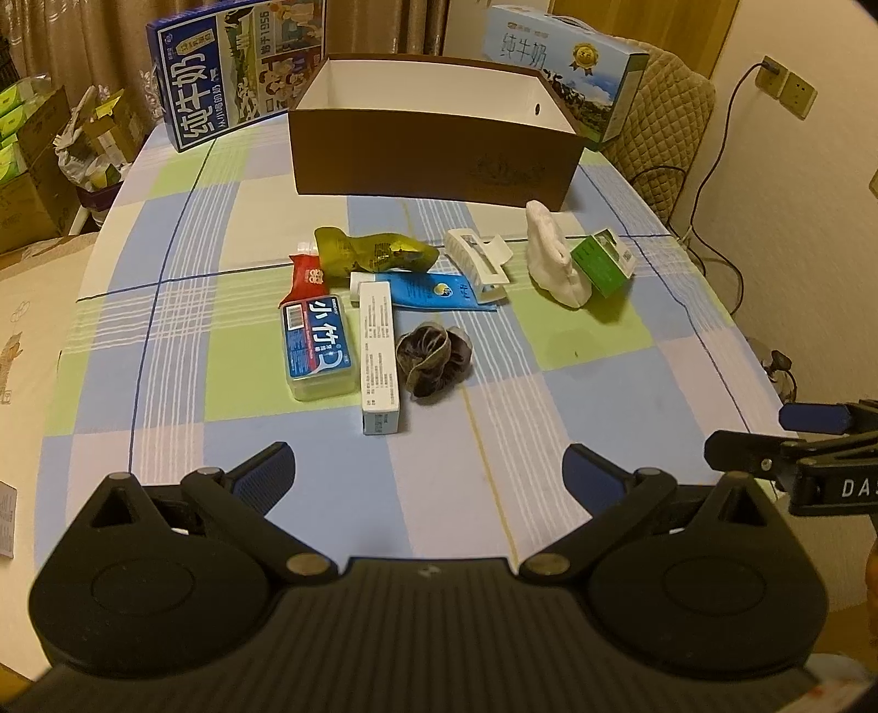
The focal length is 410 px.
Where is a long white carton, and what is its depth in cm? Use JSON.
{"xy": [379, 384], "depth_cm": 30.3}
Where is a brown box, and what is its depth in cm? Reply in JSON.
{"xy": [376, 124], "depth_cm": 39.6}
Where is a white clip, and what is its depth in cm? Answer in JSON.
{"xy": [483, 261], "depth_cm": 40.7}
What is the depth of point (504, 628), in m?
0.046
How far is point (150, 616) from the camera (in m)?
0.039
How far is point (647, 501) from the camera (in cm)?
7.5
